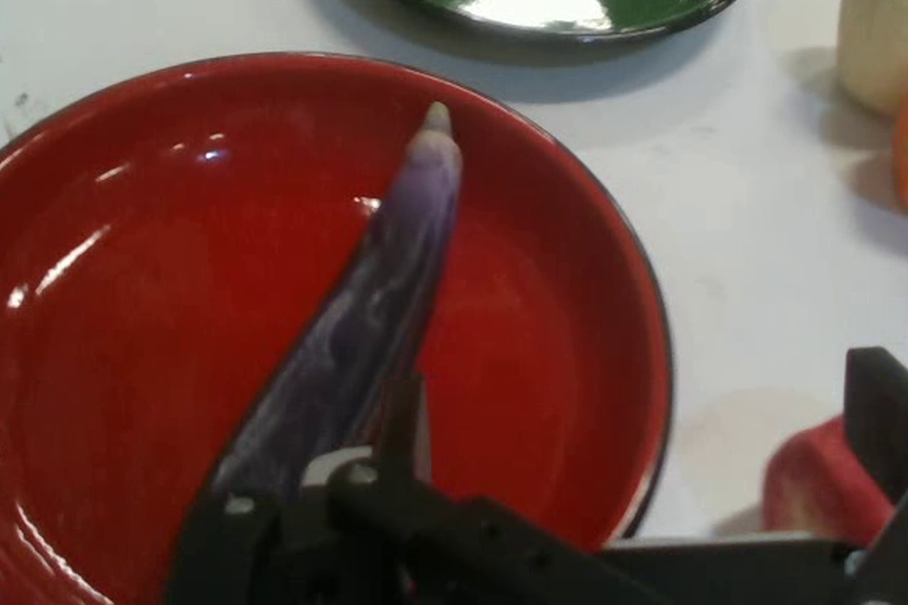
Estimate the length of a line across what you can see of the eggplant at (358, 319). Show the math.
Physical size: about 3.5 cm
Edge pixels: (324, 299), (416, 355)
Apparent size = sqrt((416 - 324)^2 + (355 - 299)^2) = 108 px
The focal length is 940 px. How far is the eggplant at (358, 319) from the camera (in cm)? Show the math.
Depth = focal length * physical size / apparent size = 940 * 3.5 / 108 = 30.5 cm
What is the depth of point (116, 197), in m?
0.35
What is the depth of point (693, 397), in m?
0.33
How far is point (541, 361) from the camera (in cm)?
33.3
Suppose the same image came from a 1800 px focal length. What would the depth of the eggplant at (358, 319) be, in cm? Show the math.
Depth = focal length * physical size / apparent size = 1800 * 3.5 / 108 = 58.3 cm
